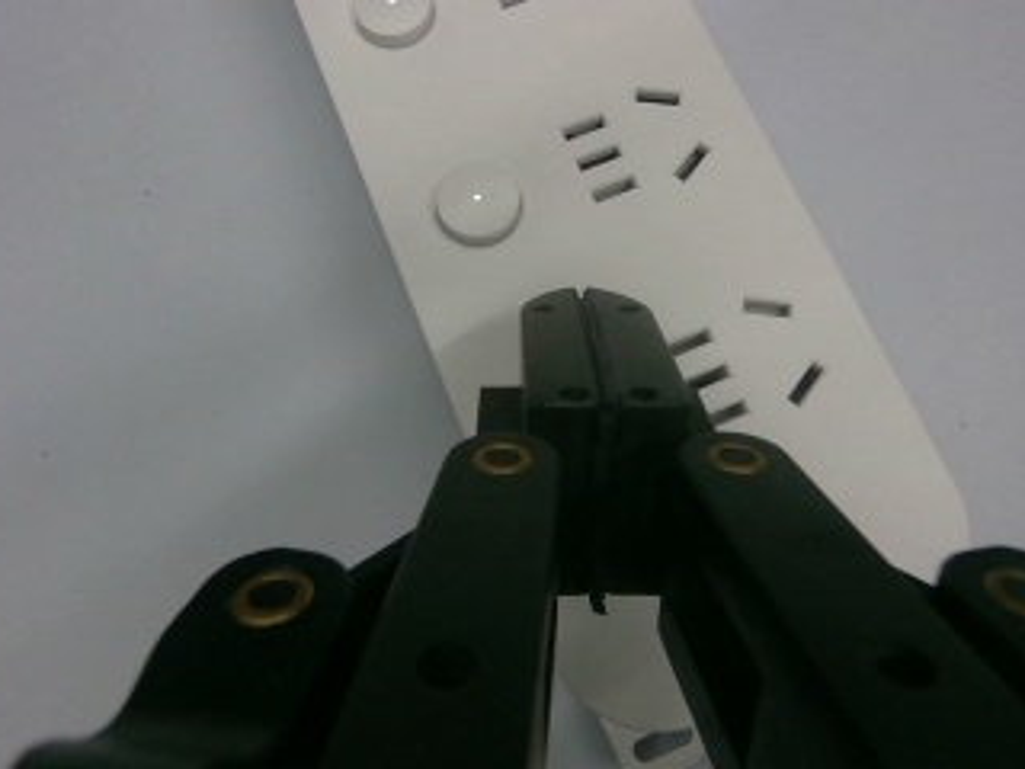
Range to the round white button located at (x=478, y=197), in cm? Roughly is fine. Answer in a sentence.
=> The distance from the camera to the round white button located at (x=478, y=197) is 12 cm.
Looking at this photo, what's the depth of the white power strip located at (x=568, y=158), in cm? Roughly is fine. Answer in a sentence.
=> The z-distance from the camera to the white power strip located at (x=568, y=158) is 12 cm.
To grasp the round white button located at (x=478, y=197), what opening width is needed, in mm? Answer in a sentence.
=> Measured across, the round white button located at (x=478, y=197) comes to 14 mm.
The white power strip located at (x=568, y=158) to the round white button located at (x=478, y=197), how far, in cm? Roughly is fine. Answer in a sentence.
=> Going straight from the white power strip located at (x=568, y=158) to the round white button located at (x=478, y=197) covers 2 cm.
